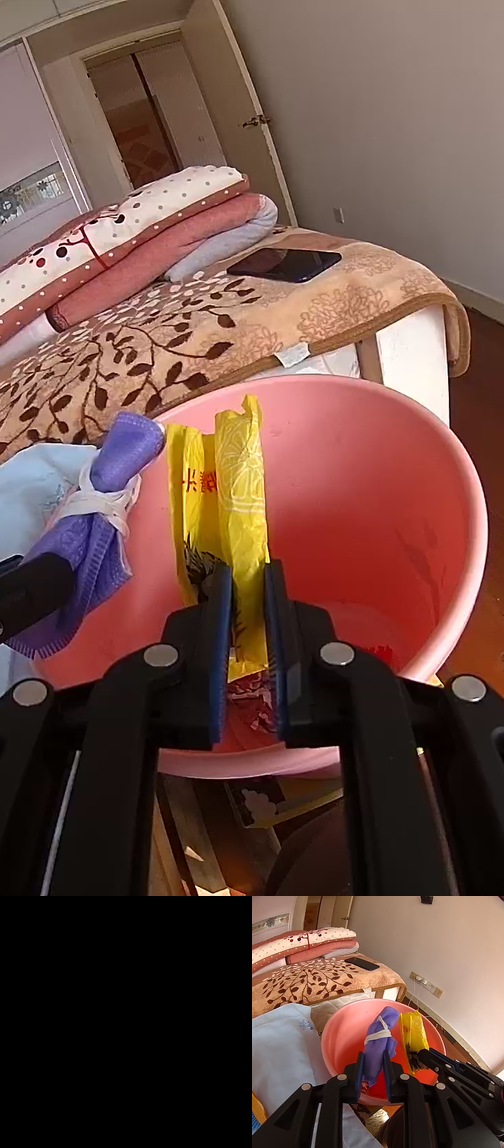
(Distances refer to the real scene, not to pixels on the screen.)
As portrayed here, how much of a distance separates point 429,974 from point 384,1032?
3.970ft

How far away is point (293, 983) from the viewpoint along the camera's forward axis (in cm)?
29.4

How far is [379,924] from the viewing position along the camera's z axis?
4.207 ft

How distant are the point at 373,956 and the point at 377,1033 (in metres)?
1.810

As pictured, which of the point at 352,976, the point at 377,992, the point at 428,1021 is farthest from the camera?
the point at 377,992

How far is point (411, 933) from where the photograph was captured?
1.041m

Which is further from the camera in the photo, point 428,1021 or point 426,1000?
point 426,1000

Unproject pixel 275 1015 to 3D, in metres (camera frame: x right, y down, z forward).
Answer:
(-0.234, -0.017, 0.199)

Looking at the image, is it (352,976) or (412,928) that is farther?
(412,928)

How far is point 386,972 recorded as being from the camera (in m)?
0.473

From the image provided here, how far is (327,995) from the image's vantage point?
333mm

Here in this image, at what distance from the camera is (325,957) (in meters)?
0.480

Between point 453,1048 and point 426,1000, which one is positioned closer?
point 453,1048

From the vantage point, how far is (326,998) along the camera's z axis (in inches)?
13.28

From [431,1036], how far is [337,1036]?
195 mm

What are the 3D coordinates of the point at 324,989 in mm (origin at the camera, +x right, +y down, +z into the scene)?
(-161, -99, 330)

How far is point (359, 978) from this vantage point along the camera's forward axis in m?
0.394

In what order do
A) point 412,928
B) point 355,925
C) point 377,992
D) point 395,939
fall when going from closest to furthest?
point 377,992 → point 412,928 → point 395,939 → point 355,925

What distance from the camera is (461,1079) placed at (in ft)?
0.251

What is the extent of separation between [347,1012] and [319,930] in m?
0.486

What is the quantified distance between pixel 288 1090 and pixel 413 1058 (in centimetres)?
19.1

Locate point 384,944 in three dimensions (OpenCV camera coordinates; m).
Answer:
(0.094, -1.057, 1.393)

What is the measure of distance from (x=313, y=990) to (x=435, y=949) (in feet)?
3.849
